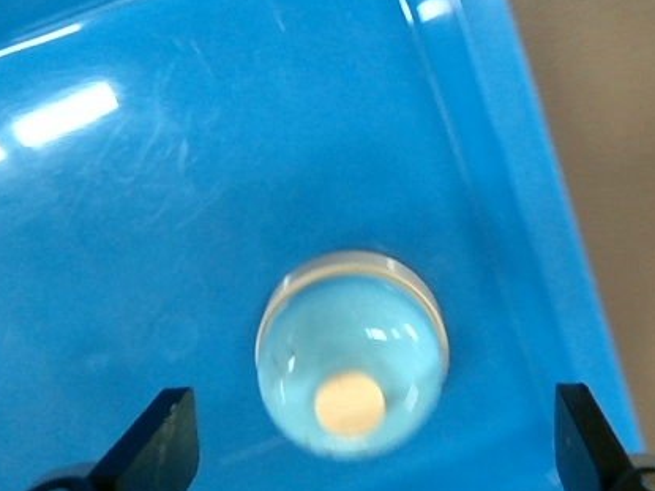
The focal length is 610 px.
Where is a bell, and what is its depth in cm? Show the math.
Position in the image: (352, 354)
Edges: (326, 255), (377, 455)
Apparent size = sqrt((377 - 326)^2 + (455 - 255)^2) = 206 px
Physical size ≈ 6.6 cm
Depth = focal length * physical size / apparent size = 610 * 6.6 / 206 = 19.5 cm
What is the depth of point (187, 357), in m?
0.219
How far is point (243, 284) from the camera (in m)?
0.215
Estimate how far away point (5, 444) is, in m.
0.219
